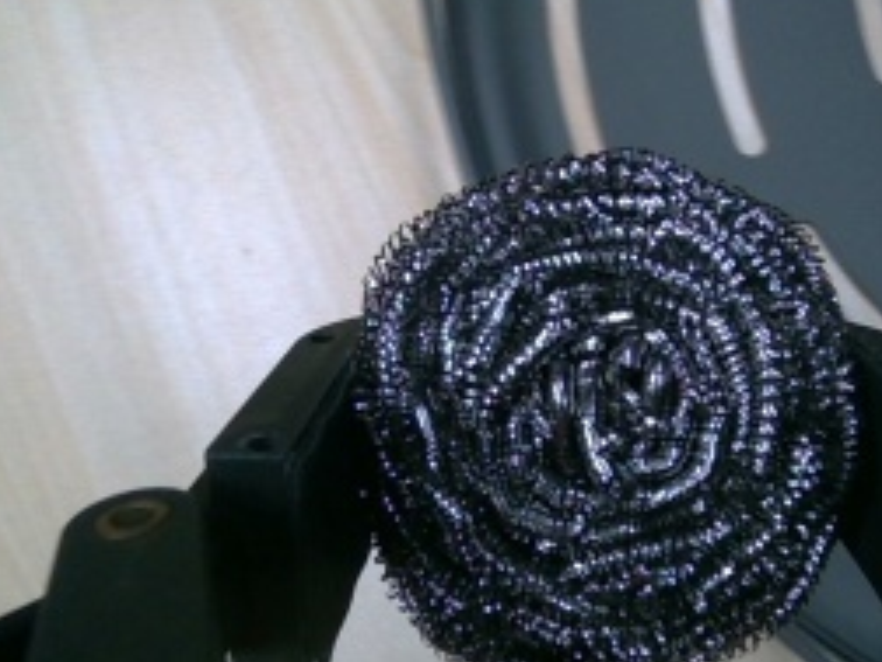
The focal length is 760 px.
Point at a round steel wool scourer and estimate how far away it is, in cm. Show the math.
Location: (603, 387)
Opposite edges: (379, 454), (850, 388)
Apparent span = √((850 − 379)² + (454 − 388)²) = 476 px
Real span ≈ 5.1 cm
Depth = focal length × real span / apparent span = 760 × 5.1 / 476 = 8.1 cm
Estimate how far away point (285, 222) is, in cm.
20.8
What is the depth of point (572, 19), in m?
0.203
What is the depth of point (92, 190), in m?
0.211
